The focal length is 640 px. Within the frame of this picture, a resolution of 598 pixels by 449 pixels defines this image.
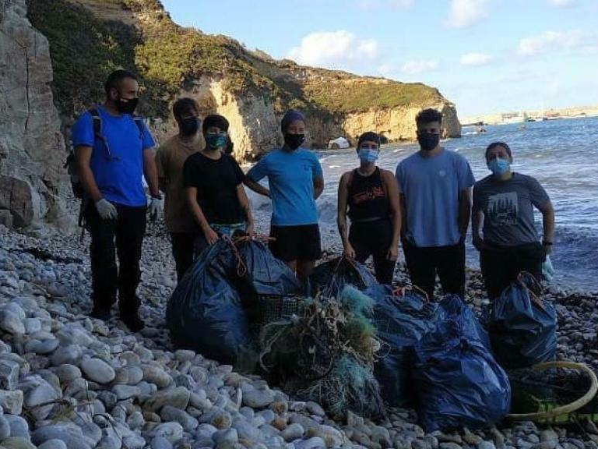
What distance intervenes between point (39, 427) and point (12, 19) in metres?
9.94

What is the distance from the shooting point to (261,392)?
129 inches

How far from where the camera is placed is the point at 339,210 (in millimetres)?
4698

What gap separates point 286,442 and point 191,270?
1.41 m

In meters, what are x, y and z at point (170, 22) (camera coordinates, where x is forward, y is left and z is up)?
(47.59, 9.63, 15.13)

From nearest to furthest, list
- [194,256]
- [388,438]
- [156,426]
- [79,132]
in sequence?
[156,426], [388,438], [79,132], [194,256]

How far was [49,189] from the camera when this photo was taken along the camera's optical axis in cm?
1041

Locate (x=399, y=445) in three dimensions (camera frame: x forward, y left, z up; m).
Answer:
(3.20, -0.50, -1.09)

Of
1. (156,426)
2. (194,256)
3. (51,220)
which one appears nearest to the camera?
(156,426)

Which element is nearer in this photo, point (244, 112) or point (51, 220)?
point (51, 220)

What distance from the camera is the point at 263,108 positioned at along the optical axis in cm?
4936

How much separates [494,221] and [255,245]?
67.9 inches

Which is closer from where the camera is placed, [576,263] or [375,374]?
[375,374]

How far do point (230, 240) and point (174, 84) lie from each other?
36655 mm

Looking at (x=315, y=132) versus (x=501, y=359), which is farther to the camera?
(x=315, y=132)

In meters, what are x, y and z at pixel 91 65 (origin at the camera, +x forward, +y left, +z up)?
(29.38, 9.70, 7.41)

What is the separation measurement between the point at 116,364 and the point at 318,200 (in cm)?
1703

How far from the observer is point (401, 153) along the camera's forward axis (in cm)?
4764

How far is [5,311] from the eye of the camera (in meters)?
3.16

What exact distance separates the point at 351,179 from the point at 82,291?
93.0 inches

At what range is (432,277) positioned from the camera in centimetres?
487

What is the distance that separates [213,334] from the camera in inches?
147

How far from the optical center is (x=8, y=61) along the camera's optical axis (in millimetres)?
10160
